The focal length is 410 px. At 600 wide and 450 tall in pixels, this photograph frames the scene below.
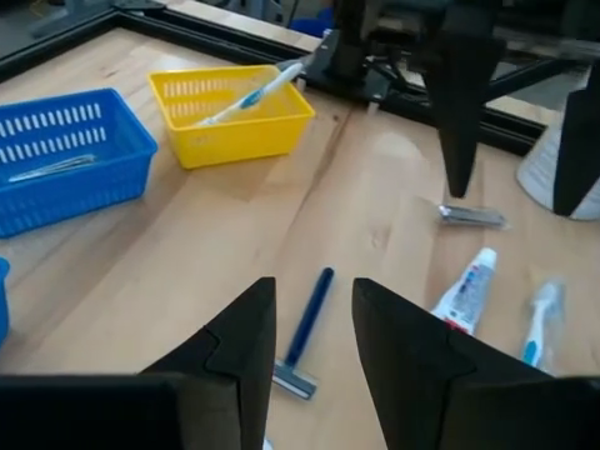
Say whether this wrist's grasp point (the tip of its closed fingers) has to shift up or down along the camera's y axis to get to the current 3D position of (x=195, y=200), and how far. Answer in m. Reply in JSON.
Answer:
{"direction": "up", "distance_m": 0.043}

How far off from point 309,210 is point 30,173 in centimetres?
26.4

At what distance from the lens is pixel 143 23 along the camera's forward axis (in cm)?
60.8

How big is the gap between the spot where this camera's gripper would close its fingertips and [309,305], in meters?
0.214

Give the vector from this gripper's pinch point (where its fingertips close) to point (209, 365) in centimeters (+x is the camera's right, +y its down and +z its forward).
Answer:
(-1.8, 0.2, -4.8)

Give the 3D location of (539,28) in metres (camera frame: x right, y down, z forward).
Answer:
(0.109, -0.090, 0.190)

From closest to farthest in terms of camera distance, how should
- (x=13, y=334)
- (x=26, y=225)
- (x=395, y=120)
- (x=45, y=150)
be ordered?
1. (x=13, y=334)
2. (x=26, y=225)
3. (x=45, y=150)
4. (x=395, y=120)

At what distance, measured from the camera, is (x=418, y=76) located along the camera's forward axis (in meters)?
0.635

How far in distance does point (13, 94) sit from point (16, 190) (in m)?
0.244

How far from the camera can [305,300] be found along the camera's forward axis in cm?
32.8

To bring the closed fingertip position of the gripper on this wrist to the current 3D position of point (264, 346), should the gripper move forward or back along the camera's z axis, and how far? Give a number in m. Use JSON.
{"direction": "back", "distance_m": 0.027}

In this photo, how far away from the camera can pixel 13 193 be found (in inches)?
11.08

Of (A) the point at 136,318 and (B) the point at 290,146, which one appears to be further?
(B) the point at 290,146

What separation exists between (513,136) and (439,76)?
16.11 inches

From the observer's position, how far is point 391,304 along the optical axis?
8.7cm

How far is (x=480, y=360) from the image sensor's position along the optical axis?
6.3 centimetres

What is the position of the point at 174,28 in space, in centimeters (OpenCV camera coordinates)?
(-19.4, -30.3, 61.3)

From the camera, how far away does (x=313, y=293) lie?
1.074 feet

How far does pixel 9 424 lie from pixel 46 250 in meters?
0.329

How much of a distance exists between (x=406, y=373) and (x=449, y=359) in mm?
11

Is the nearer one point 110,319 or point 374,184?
point 110,319

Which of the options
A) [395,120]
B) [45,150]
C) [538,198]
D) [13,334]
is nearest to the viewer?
[13,334]

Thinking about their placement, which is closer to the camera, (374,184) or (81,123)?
(81,123)

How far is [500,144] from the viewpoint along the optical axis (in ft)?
1.822

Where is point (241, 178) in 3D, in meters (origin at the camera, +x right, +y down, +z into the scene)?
(-0.061, -0.049, 0.419)

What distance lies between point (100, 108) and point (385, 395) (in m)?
0.402

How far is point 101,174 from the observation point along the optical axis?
12.62 inches
